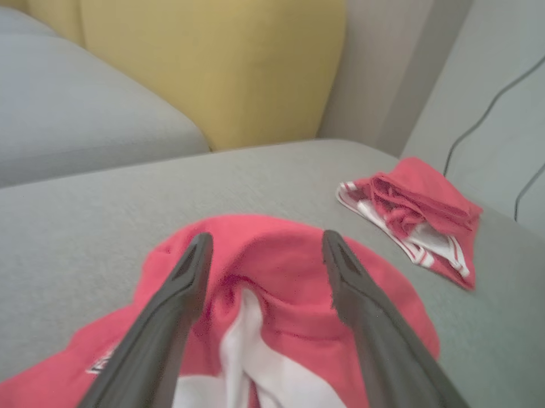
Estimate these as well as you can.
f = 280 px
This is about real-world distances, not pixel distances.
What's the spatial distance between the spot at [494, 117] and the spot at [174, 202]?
roughly 846 mm
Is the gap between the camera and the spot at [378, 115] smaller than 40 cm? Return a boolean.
false
